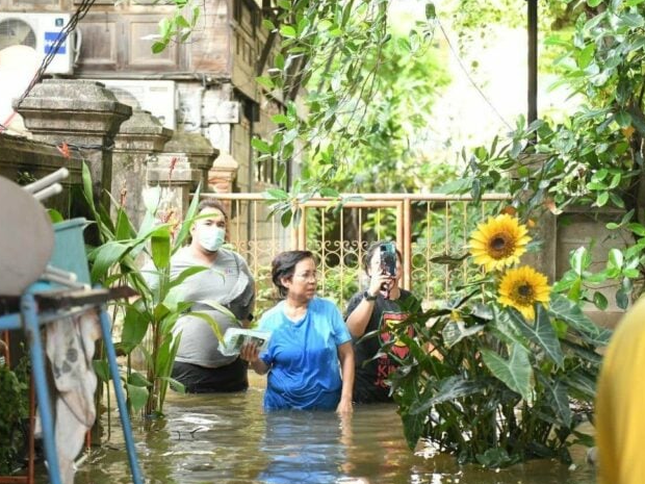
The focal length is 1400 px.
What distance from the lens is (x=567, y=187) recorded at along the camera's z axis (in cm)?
987

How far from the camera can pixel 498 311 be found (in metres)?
7.62

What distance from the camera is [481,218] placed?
13856 mm

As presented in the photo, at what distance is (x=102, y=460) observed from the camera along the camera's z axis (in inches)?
317

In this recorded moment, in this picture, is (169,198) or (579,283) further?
(169,198)

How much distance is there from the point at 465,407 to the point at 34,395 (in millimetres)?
2427

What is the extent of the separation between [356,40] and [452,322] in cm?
210

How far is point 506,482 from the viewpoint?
742 centimetres

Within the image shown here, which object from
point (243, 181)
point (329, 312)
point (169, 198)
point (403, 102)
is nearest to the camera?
point (329, 312)

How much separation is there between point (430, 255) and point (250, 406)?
4247mm

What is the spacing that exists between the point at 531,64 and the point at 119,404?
9.16 m

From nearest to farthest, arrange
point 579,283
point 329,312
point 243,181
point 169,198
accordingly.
1. point 579,283
2. point 329,312
3. point 169,198
4. point 243,181

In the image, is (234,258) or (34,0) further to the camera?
(34,0)

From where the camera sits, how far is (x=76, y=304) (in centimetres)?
466

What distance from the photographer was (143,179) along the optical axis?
13003 millimetres

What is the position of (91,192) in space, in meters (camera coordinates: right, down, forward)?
(-1.44, -0.31, 8.69)

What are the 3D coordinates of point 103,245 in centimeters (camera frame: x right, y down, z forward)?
(-131, 2, 839)

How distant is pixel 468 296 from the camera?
7.89 meters

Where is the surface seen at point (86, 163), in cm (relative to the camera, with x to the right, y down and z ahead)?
(-158, -52, 936)

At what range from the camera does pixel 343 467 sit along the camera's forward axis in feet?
25.9

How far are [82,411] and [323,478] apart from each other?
2.55m

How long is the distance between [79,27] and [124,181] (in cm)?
851

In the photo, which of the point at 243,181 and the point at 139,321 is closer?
the point at 139,321
